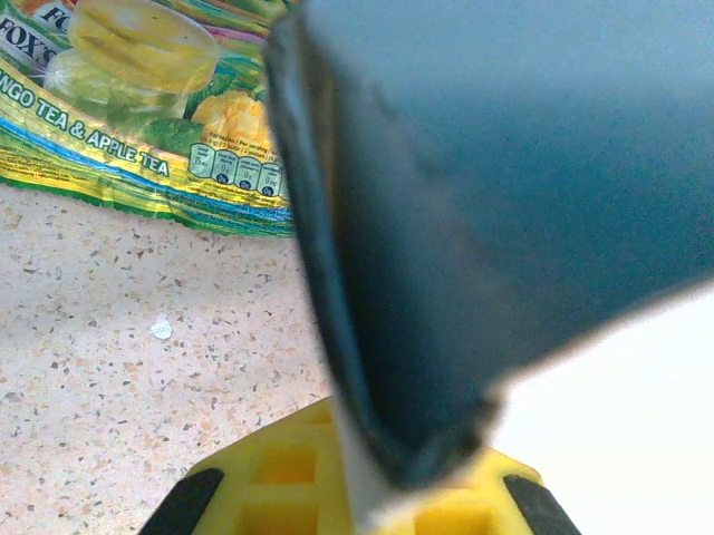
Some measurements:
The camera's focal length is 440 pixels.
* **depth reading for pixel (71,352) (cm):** 16.7
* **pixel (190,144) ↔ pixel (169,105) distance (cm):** 1.5
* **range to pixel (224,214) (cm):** 16.9
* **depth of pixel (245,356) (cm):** 18.4
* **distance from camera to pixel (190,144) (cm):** 15.3
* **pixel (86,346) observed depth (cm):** 16.8
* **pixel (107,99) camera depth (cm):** 14.8
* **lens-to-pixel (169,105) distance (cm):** 15.0
